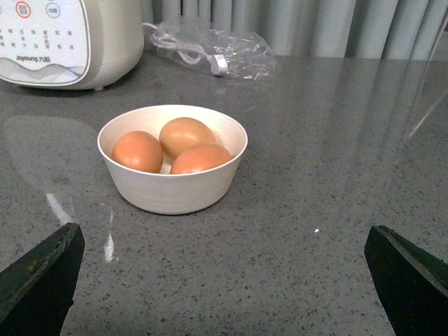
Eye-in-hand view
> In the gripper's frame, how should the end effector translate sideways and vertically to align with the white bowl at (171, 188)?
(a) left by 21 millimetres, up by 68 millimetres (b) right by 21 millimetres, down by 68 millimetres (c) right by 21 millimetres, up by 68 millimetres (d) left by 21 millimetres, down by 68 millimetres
d
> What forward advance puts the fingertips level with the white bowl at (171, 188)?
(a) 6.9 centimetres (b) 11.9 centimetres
b
